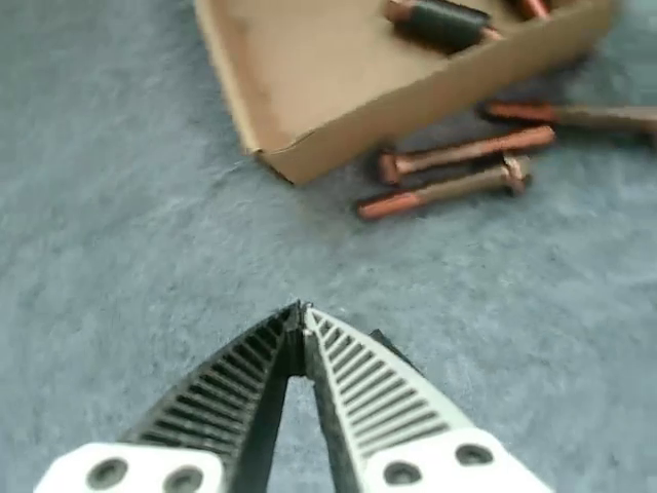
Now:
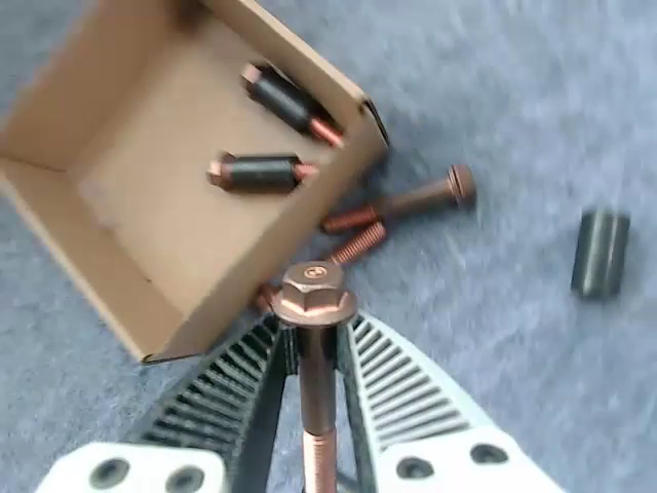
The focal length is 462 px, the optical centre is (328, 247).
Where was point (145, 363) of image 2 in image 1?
[254, 158]
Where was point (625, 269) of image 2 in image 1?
out of view
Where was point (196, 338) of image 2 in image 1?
[303, 160]
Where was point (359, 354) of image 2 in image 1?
on the gripper
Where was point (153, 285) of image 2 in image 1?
[263, 97]
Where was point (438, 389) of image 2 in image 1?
on the gripper
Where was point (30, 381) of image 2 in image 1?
[95, 150]
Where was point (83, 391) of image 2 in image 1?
[149, 180]
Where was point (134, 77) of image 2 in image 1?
out of view
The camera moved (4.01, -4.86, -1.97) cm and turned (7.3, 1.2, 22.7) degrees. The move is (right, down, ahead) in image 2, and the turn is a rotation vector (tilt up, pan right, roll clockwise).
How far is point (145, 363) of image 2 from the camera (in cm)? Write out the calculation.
Same point in image 1: (254, 158)
Lens distortion: small
Without the rotation = (254, 158) rotated by (-7.3, -1.2, -22.7) degrees = (228, 253)
Shift in y = 253 − 363 = -110 px
Pixels from centre = 253 − 247 = 6 px
Depth = (focal length × move down − pixels from centre × move ahead) / shift = (462 × (-4.86) − 6 × (-1.97)) / (-110) = (-2245.32 − (-11.82)) / (-110) = -2233.5 / (-110) = 20.3 cm
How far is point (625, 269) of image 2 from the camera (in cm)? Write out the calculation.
Same point in image 1: out of view, so can't triangulate
Depth by eye ≈ 19.7 cm
